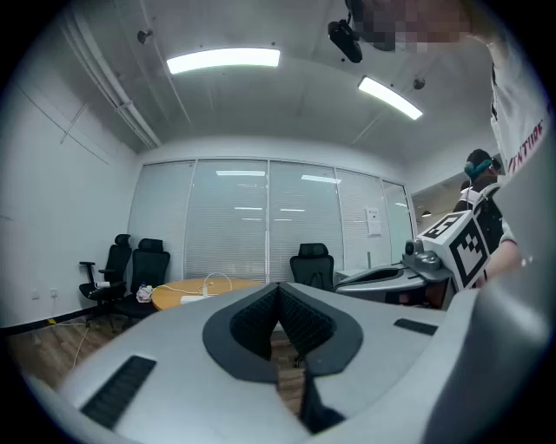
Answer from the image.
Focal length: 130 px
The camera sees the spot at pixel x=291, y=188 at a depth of 1.76m.
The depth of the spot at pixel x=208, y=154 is 1.68m.
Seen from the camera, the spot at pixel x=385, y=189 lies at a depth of 2.06m.
